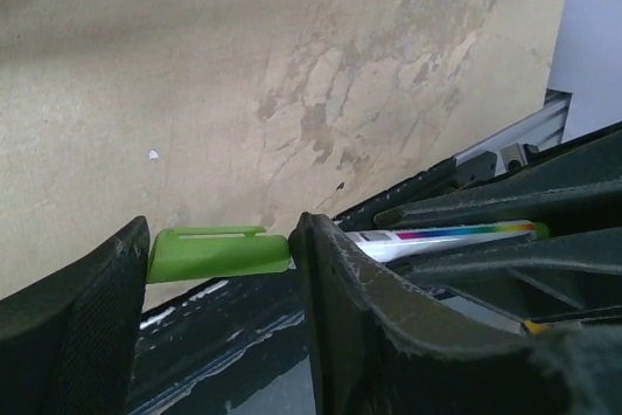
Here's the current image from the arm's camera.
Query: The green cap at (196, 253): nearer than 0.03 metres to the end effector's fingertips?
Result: Yep.
